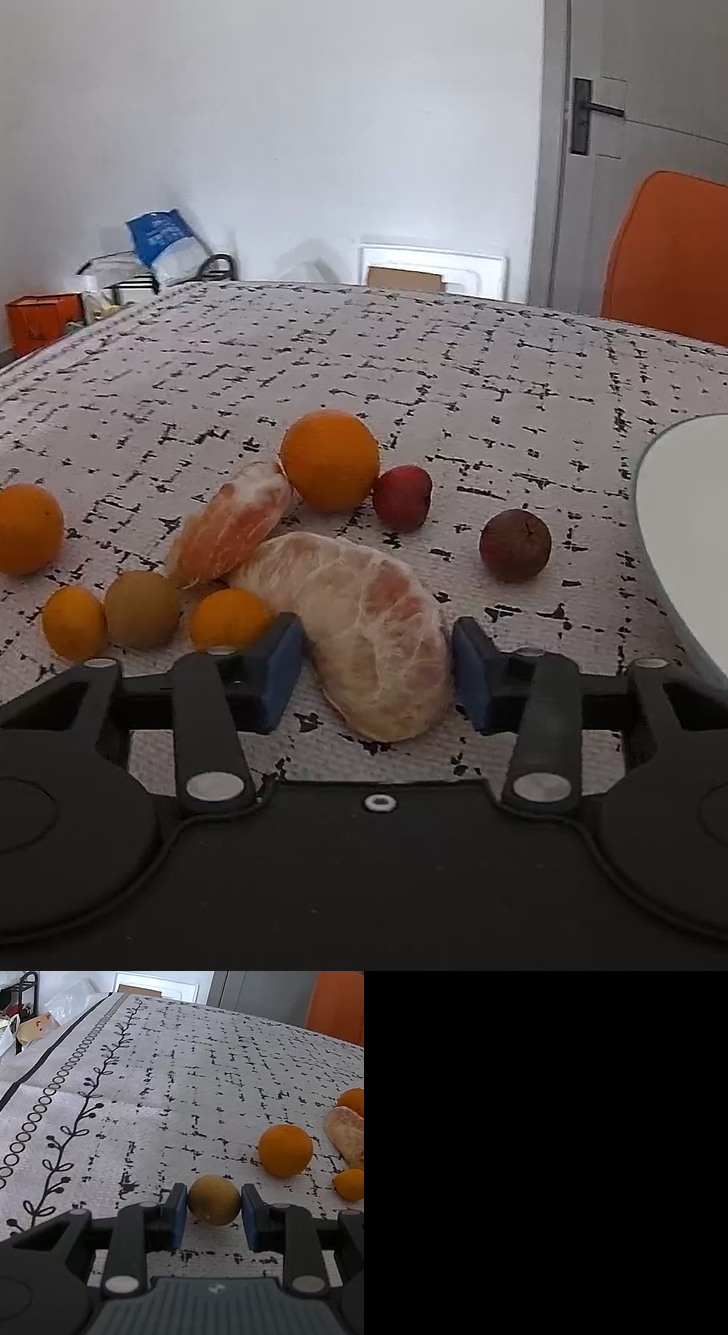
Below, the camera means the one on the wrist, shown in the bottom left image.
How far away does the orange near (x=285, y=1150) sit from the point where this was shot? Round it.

21cm

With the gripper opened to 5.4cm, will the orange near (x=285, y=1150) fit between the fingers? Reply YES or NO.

YES

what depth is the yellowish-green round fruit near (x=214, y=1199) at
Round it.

14cm

